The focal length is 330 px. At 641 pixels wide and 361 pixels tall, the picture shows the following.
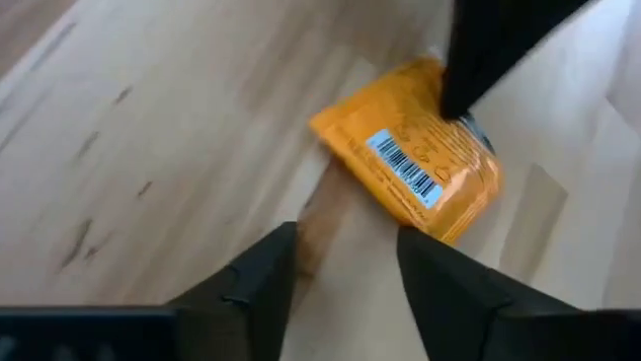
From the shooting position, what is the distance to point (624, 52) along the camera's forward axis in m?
0.205

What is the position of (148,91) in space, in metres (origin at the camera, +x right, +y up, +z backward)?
(-0.051, 0.026, -0.096)

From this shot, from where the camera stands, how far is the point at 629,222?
0.650 feet

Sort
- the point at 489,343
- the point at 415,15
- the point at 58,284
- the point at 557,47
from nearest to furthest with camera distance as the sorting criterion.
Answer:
1. the point at 489,343
2. the point at 58,284
3. the point at 415,15
4. the point at 557,47

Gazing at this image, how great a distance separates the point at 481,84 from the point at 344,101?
0.173 feet

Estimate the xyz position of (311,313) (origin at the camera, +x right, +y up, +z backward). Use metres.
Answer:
(-0.003, -0.046, -0.113)

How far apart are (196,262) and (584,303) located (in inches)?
7.98

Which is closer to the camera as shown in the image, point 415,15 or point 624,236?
point 415,15

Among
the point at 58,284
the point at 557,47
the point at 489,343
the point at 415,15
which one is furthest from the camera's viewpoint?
the point at 557,47

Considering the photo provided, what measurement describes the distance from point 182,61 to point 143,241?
55mm

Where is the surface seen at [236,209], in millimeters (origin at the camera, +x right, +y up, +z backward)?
(-27, -9, -105)

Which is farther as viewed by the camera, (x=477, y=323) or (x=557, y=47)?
(x=557, y=47)

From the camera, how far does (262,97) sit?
110 millimetres

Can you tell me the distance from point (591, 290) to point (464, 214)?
0.122 metres

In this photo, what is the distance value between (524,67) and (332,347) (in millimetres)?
162

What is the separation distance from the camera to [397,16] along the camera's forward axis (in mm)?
135

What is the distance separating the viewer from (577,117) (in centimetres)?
18.2

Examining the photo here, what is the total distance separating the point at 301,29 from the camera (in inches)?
4.61

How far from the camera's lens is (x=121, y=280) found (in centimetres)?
9.1

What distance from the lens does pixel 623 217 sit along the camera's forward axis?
7.71 inches

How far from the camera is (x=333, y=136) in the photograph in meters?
0.113

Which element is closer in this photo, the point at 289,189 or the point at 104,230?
the point at 104,230

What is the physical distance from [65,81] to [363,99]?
9.0 cm
